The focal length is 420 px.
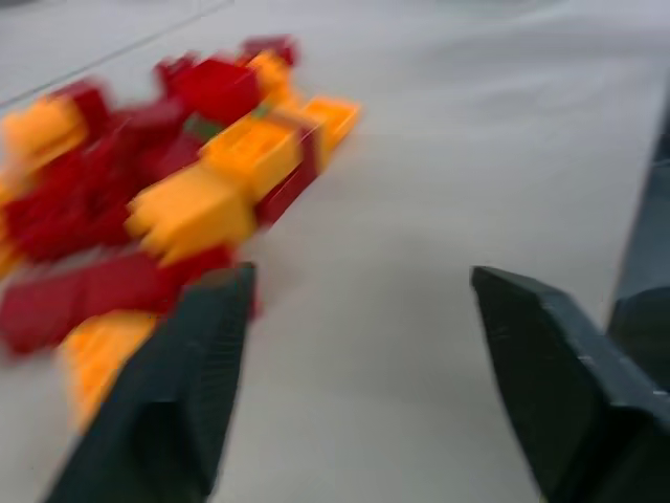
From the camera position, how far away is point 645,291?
15.7 cm

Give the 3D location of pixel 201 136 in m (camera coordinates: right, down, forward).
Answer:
(-0.067, -0.059, 0.208)

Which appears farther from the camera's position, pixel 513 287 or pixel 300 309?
pixel 300 309

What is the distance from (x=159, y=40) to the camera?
0.391 metres

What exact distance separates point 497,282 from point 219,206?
0.117 meters

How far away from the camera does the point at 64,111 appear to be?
19.2cm

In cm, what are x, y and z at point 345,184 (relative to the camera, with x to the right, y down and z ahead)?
(0.6, -3.4, 20.9)

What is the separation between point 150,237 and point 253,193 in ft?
0.151

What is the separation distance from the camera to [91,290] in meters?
0.159

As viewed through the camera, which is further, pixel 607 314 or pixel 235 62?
pixel 235 62

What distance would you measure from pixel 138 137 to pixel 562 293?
0.199 metres

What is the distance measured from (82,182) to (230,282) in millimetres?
152

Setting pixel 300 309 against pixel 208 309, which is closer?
pixel 208 309

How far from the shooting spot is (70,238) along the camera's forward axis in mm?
187

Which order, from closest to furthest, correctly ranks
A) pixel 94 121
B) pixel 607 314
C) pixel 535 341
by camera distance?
pixel 535 341 < pixel 607 314 < pixel 94 121

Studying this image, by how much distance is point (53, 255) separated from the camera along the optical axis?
0.191 meters

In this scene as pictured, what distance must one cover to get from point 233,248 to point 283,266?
2.6cm

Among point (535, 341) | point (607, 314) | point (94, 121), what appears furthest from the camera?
point (94, 121)

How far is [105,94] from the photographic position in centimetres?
20.6

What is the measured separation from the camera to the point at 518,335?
0.078 meters

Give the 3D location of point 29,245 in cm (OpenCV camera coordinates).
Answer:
(-13.8, -0.3, 18.4)

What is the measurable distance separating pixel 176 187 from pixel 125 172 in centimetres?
4.1

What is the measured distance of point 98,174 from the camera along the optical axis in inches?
7.60
